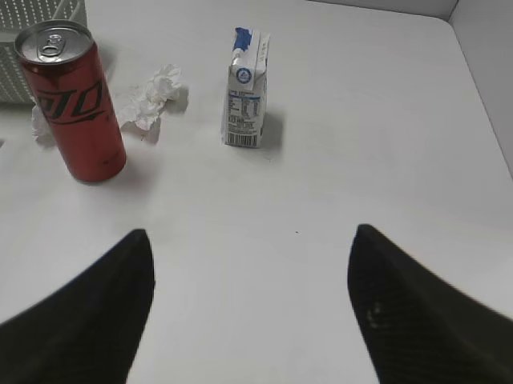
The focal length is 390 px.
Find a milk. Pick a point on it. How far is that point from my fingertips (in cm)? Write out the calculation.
Where the fingertips would meet: pixel (254, 259), depth ≈ 12.1 cm
Milk: pixel (247, 89), depth ≈ 35.9 cm
Ahead = object depth − fingertip depth = 35.9 − 12.1 = 23.8 cm
Right of the fingertips ≈ -0.9 cm
Down from the fingertips ≈ -10.6 cm
Distance = √(ahead² + right² + down²) = √(23.8² + (-0.9)² + (-10.6)²) = 26.1 cm
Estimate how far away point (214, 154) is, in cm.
41.3
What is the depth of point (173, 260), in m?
0.33
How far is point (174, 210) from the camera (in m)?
0.37
